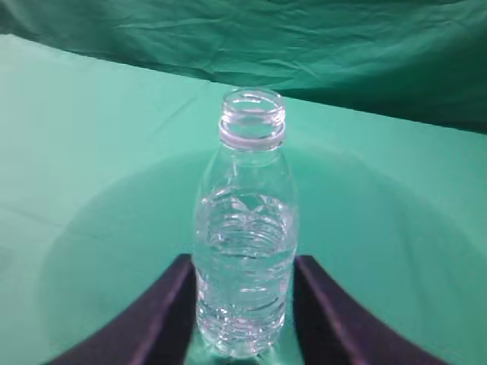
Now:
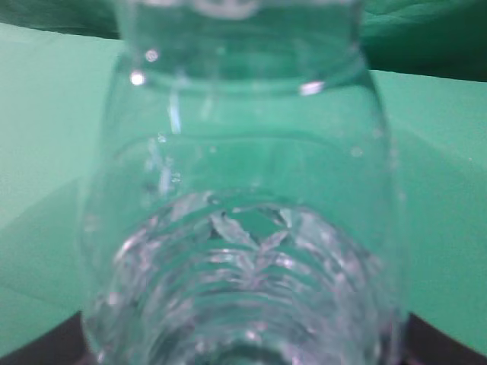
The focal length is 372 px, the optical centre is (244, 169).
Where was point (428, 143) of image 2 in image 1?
[365, 165]
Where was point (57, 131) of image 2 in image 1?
[108, 142]
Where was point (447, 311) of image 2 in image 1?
[353, 263]
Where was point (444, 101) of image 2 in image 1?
[383, 135]
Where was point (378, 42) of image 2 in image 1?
[343, 86]
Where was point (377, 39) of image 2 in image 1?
[343, 84]
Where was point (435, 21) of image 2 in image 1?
[384, 75]
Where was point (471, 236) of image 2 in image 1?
[377, 224]
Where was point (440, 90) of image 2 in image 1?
[382, 127]
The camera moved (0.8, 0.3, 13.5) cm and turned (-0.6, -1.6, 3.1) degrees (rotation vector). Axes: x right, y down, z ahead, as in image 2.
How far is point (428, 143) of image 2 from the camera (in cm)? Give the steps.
In image 1: (365, 165)
Lens distortion: small
Without the rotation = (365, 165) rotated by (0.6, 1.6, -3.1) degrees = (376, 154)
Disparity in x = 376 − 428 = -52 px
Pixels from centre = 376 − 244 = 132 px
Depth = (focal length × move right − pixels from centre × move ahead) / disparity = (372 × 0.8 − 132 × 13.5) / (-52) = (297.6 − 1782) / (-52) = -1484.4 / (-52) = 28.5 cm
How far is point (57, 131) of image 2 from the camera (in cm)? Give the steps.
In image 1: (108, 142)
Lens distortion: small
Without the rotation = (108, 142) rotated by (0.6, 1.6, -3.1) degrees = (118, 145)
Disparity in x = 118 − 57 = 61 px
Pixels from centre = 118 − 244 = -126 px
Depth = (focal length × move right − pixels from centre × move ahead) / disparity = (372 × 0.8 − (-126) × 13.5) / 61 = (297.6 − (-1701)) / 61 = 1998.6 / 61 = 32.8 cm
